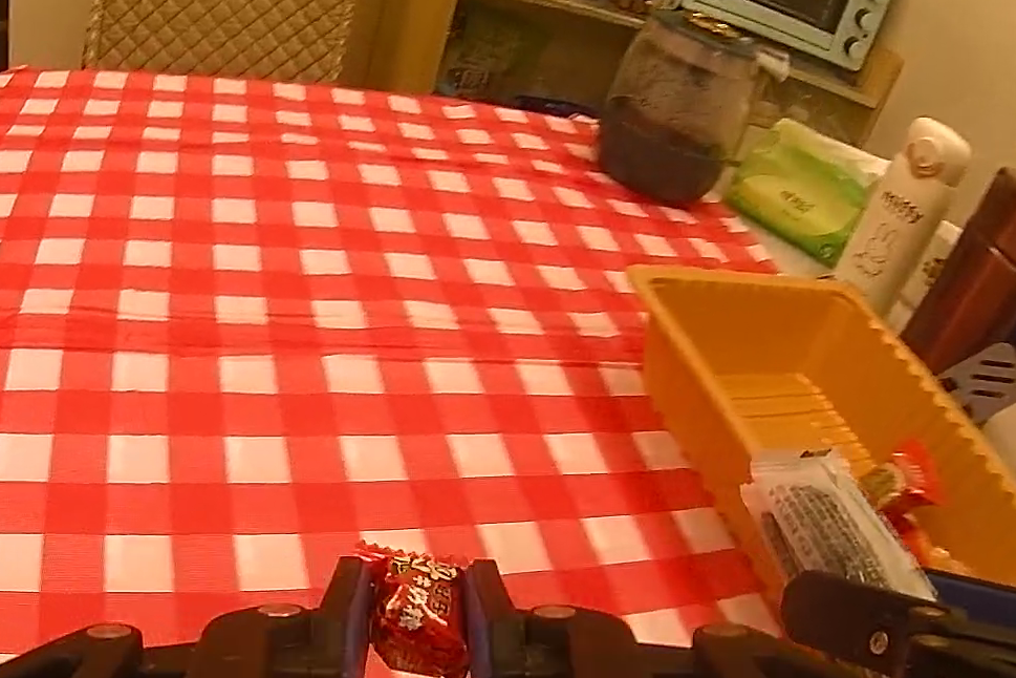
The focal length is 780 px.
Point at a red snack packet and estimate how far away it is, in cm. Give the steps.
Position in the image: (415, 610)
Endpoints: (407, 552), (418, 673)
Size in pixels = √((418 − 407)² + (673 − 552)²) = 121 px
Actual size ≈ 2.2 cm
Distance = focal length × actual size ÷ size in pixels = 780 × 2.2 ÷ 121 = 14.2 cm
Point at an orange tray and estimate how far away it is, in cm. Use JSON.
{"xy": [753, 363], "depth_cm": 48.3}
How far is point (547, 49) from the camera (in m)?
1.453
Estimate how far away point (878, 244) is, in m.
0.574
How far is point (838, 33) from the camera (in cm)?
120.9
